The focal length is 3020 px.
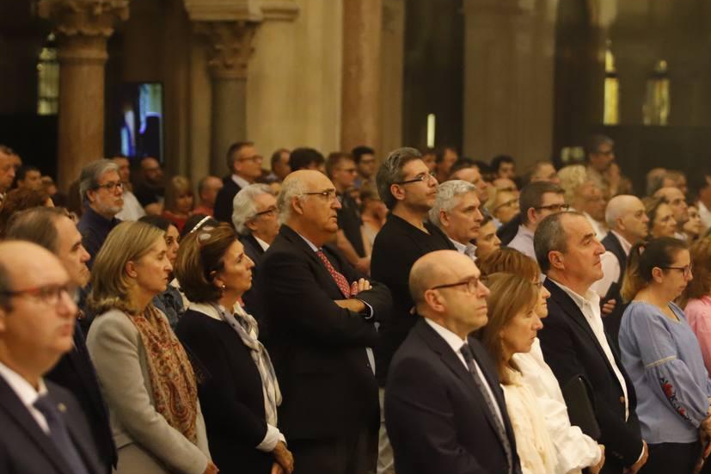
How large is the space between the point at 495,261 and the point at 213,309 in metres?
1.00

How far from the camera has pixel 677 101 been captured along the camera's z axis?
129 ft

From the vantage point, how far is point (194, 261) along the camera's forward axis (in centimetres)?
930

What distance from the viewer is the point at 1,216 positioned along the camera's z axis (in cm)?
1157

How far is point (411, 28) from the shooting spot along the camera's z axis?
38103 millimetres

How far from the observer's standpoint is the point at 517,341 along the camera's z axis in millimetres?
8588

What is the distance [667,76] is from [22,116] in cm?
1213

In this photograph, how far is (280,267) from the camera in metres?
10.1

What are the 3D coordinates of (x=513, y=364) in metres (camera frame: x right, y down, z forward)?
(0.46, 0.37, 8.70)

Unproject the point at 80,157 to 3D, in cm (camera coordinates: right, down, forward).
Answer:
(-207, -59, 2277)

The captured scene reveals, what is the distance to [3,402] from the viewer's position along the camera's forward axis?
565 cm

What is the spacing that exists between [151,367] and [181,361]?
0.23 m

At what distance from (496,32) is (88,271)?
24955 millimetres

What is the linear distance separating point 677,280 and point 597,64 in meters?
27.9

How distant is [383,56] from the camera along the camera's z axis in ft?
101

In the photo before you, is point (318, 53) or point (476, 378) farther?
point (318, 53)

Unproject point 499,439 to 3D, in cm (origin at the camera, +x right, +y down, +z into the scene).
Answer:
(39, 54, 806)

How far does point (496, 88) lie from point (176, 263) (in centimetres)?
2546

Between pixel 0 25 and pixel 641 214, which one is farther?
pixel 0 25

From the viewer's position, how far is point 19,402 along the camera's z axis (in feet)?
18.6

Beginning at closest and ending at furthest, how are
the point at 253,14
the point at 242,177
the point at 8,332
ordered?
the point at 8,332, the point at 242,177, the point at 253,14

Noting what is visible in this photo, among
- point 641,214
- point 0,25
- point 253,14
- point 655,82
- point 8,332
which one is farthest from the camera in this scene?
point 655,82

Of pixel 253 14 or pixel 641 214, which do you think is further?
pixel 253 14
